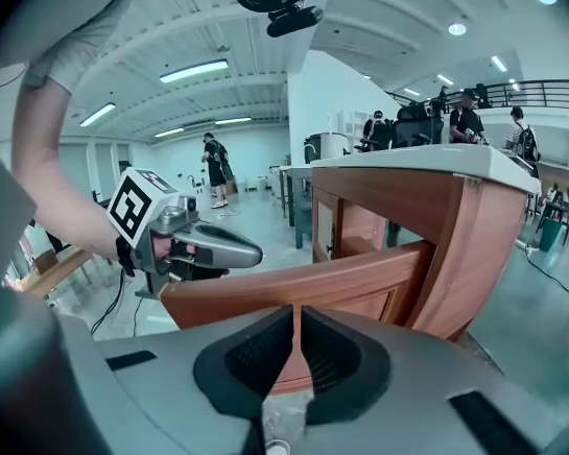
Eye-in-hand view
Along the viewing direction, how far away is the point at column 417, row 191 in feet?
approx. 0.4 ft
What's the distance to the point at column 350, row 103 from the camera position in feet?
approx. 10.6 ft
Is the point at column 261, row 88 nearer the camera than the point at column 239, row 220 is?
nope
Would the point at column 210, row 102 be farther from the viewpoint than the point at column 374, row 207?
yep
